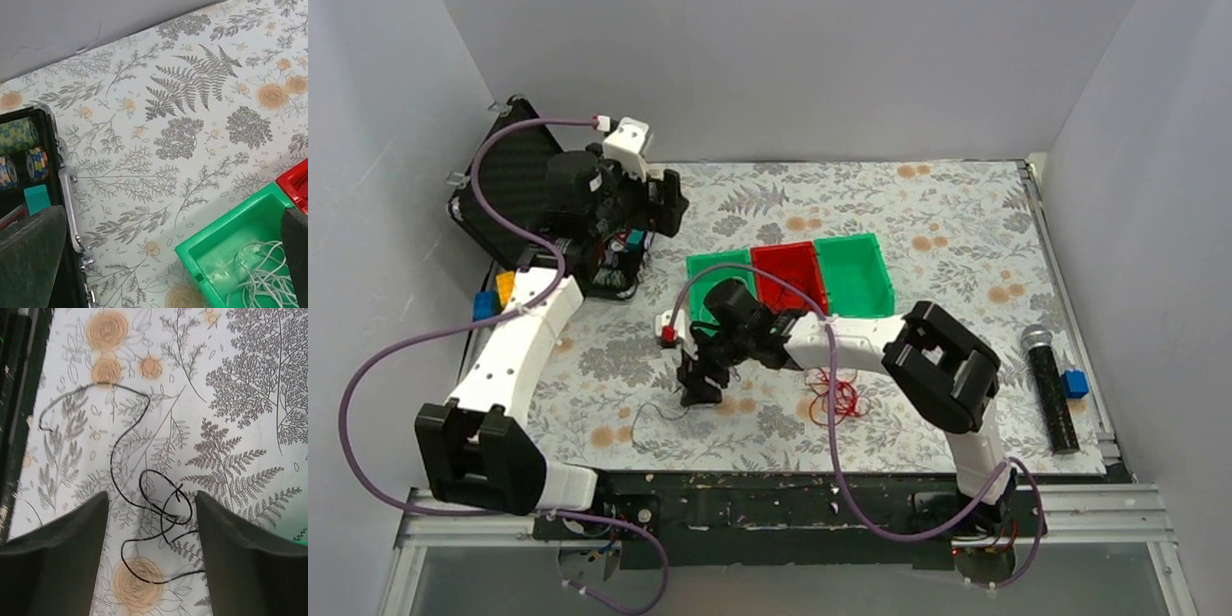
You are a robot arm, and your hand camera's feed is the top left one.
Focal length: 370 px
viewer distance to the spot at (21, 258) ... 11 cm
the spot at (30, 139) camera distance ... 44 cm
the spot at (257, 73) observed depth ... 51 cm
the spot at (143, 248) → the spot at (191, 113) length ... 19 cm
d(the spot at (257, 73), the spot at (92, 296)) ... 35 cm
camera-to-spot at (191, 113) distance ... 49 cm
depth of the spot at (49, 70) ... 53 cm
